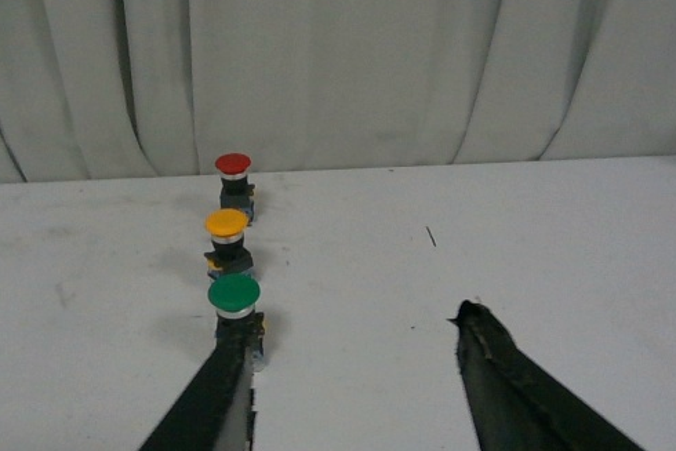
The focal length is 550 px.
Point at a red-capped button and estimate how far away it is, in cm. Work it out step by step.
Location: (232, 164)
Opposite edges: (215, 164), (250, 164)
Apparent span = 250 - 215 = 35 px
True span ≈ 3.7 cm
Depth = focal length · true span / apparent span = 550 · 3.7 / 35 = 58.1 cm
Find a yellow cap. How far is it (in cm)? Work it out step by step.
Location: (225, 224)
Opposite edges: (206, 223), (247, 223)
Apparent span = 247 - 206 = 41 px
True span ≈ 3.7 cm
Depth = focal length · true span / apparent span = 550 · 3.7 / 41 = 49.6 cm
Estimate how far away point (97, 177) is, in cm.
71.8
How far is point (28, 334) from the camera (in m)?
0.483
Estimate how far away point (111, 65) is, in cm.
61.3
